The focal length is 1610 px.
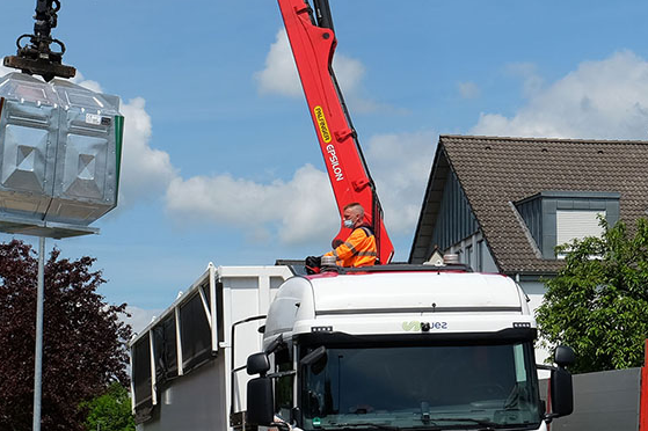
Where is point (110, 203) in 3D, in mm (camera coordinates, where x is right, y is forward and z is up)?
(-1969, 14923, 111)

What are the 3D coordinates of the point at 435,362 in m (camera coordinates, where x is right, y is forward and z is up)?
(0.87, 12.51, -1.14)

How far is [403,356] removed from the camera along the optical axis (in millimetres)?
12510

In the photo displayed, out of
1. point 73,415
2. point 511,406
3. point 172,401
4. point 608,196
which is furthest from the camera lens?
point 608,196

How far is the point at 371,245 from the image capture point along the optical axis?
1541 cm

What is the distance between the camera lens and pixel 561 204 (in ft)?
160

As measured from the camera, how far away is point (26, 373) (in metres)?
32.3

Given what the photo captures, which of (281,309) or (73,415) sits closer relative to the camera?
(281,309)

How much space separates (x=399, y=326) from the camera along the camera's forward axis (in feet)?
41.2

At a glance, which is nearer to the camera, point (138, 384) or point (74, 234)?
point (74, 234)

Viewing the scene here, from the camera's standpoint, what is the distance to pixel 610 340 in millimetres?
33090

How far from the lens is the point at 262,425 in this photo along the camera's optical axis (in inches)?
521

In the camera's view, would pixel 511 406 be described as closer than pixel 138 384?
Yes

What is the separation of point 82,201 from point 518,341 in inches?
173

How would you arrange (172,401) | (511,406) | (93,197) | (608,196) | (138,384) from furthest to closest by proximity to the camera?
1. (608,196)
2. (138,384)
3. (172,401)
4. (93,197)
5. (511,406)

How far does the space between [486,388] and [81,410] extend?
68.7ft

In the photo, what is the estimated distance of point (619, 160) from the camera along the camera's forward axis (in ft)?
174

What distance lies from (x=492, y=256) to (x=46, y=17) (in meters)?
33.1

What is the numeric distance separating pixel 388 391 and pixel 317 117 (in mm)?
4741

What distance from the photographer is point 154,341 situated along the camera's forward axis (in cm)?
2139

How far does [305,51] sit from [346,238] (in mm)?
2320

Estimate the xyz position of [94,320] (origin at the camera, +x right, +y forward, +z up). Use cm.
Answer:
(-471, 3305, -215)

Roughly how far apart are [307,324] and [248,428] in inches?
80.1
